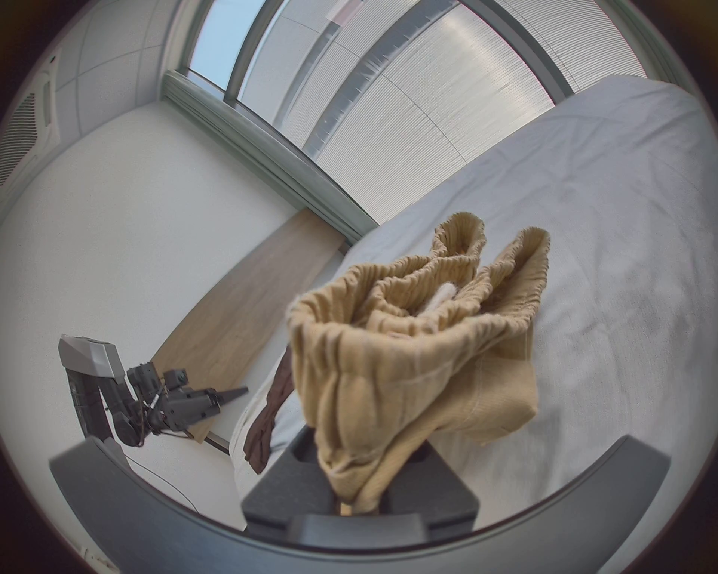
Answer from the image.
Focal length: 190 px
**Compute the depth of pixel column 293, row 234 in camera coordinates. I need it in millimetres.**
Roughly 1213 millimetres.

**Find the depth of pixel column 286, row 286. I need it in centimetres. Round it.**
It's roughly 107 centimetres from the lens.

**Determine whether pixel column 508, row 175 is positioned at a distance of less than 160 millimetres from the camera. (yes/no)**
No.

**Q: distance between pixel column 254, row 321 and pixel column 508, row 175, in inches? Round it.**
My estimate is 45 inches.

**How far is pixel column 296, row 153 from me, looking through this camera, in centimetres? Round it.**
That's 114 centimetres.

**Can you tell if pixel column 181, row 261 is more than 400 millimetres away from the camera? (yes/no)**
Yes.

